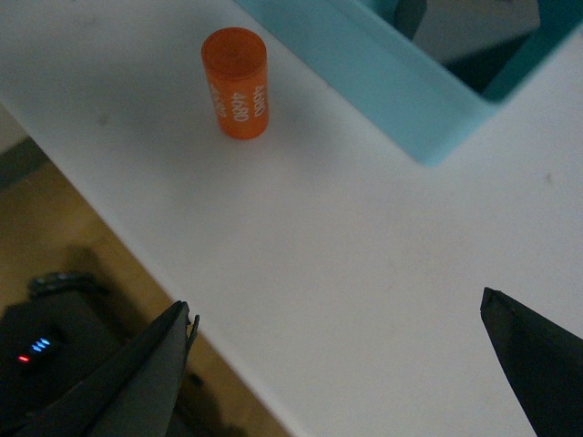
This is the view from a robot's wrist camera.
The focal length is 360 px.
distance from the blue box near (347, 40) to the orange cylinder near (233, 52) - 8.8 centimetres
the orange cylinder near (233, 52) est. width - 4.1 centimetres
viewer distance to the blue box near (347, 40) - 27.3 centimetres
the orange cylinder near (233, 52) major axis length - 8.6 centimetres
